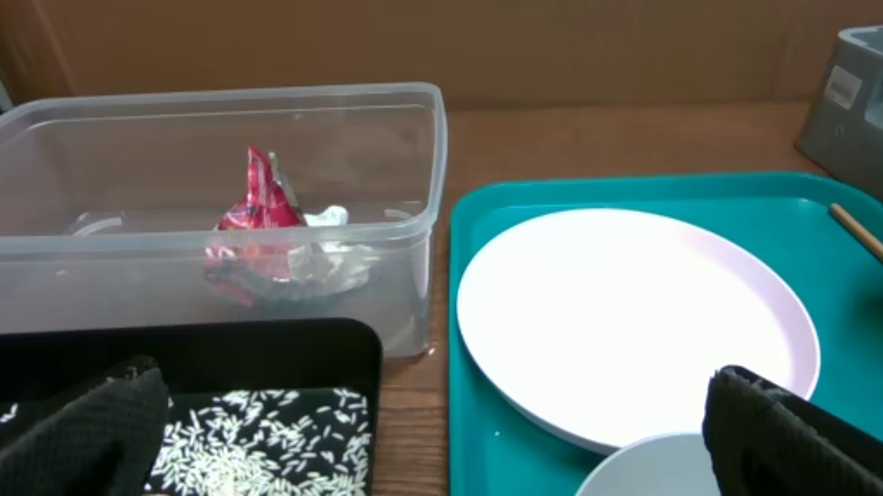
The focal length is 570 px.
Question: Give me the side offset to the white plate at (616,300), measured from the fingertips.
(A) 10.7 cm right (B) 10.7 cm left
Answer: A

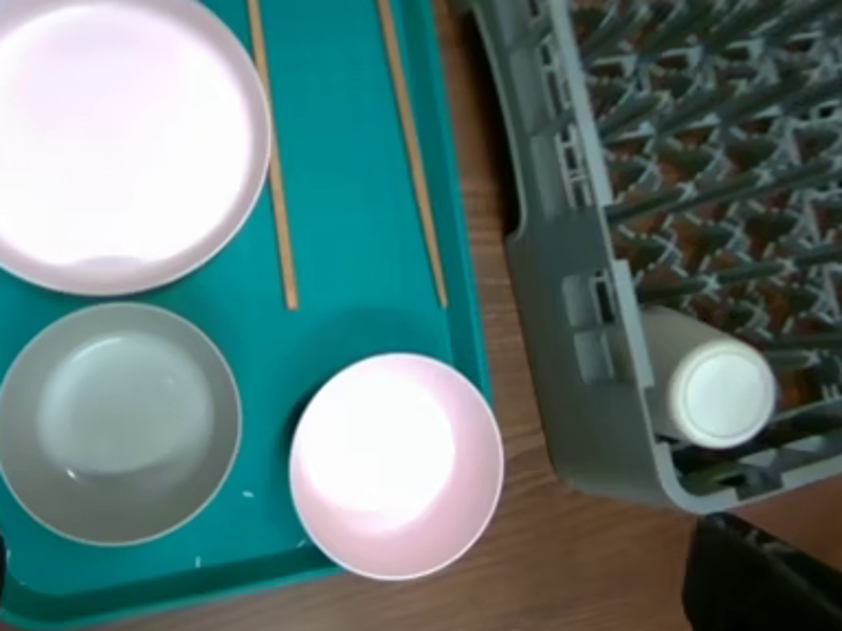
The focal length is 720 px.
Question: Give me the side offset to the bowl at (117,410), measured from the fingertips.
(A) 12.6 cm left (B) 12.6 cm right
Answer: A

